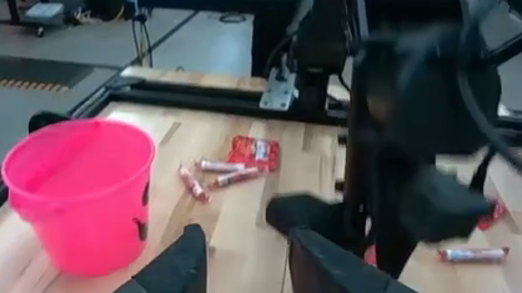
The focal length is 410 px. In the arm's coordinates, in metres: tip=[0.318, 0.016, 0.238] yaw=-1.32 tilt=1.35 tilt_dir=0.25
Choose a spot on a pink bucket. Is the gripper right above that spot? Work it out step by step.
Pink bucket: at (76, 167)
Where the gripper would land: below the image
Gap right in the image ≈ -0.167 m
Gap up in the image ≈ 0.316 m
Image right, in the arm's axes = (cos(yaw), sin(yaw)) = (cos(-1.32), sin(-1.32)) = (0.248, -0.969)
Image up, in the arm's axes = (-sin(yaw), cos(yaw)) = (0.969, 0.248)
Move = gap right · image right + gap up · image up = -0.167 · (0.248, -0.969) + 0.316 · (0.969, 0.248) = (0.265, 0.240) m
Target = tip + move = (0.318, 0.016) + (0.265, 0.240) = (0.583, 0.256) m
Distance to move = √(0.265² + 0.240²) = 0.358 m
Lined up (within 0.02 m)? 0.358 ≥ 0.02, so no
